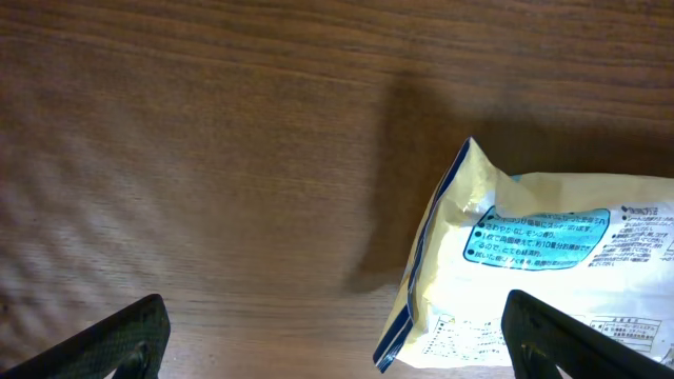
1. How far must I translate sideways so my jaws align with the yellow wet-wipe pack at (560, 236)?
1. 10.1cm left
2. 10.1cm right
2
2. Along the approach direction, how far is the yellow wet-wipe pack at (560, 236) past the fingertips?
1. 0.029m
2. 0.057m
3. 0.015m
2
